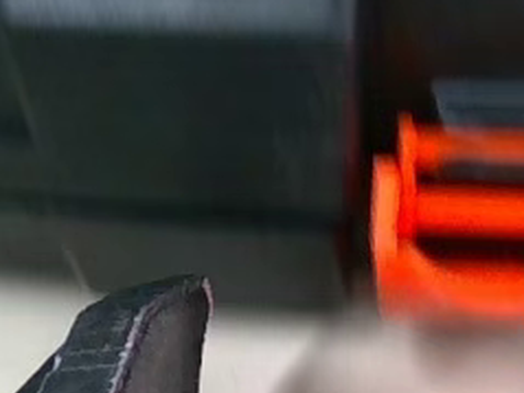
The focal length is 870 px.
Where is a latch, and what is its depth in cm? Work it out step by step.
Location: (500, 225)
Opposite edges: (498, 321), (505, 128)
Size in the image = √((505 - 498)² + (321 - 128)²) = 193 px
Real size ≈ 2.2 cm
Depth = focal length × real size / size in the image = 870 × 2.2 / 193 = 9.9 cm
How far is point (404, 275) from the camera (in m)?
0.095
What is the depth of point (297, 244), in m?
0.105
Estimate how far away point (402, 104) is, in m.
0.101
